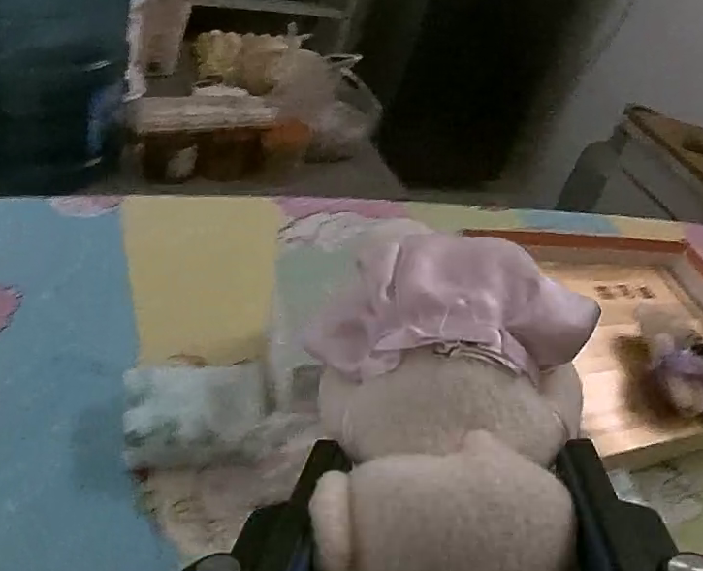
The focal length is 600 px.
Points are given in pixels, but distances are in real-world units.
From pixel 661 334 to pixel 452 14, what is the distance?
170.2 cm

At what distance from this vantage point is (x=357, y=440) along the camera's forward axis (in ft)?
0.35

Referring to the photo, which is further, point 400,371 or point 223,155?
point 223,155

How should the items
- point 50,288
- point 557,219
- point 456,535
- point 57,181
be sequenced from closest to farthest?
point 456,535, point 50,288, point 557,219, point 57,181

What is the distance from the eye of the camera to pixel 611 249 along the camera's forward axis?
0.54m

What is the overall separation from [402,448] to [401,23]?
81.15 inches

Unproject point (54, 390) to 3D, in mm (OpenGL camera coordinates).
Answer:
(-173, -58, -310)

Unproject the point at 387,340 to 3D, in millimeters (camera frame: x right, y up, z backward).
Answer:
(7, -11, -114)

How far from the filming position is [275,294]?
1.059 feet

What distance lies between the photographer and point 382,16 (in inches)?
81.06

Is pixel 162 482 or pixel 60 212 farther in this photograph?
pixel 60 212

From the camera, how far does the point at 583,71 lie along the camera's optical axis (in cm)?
207.8

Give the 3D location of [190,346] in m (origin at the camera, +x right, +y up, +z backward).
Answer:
(-0.100, -0.037, -0.359)

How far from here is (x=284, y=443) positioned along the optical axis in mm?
277

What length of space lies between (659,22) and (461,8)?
70.6 centimetres

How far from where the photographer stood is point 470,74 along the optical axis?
78.91 inches

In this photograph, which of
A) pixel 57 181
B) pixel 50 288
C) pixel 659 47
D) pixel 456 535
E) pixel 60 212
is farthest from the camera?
pixel 659 47

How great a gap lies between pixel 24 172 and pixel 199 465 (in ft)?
2.67

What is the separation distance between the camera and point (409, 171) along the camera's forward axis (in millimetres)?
2209

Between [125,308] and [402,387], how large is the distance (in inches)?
12.06

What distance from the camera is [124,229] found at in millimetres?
430

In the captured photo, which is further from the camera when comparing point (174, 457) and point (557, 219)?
point (557, 219)

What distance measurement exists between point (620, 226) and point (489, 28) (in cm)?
151.3
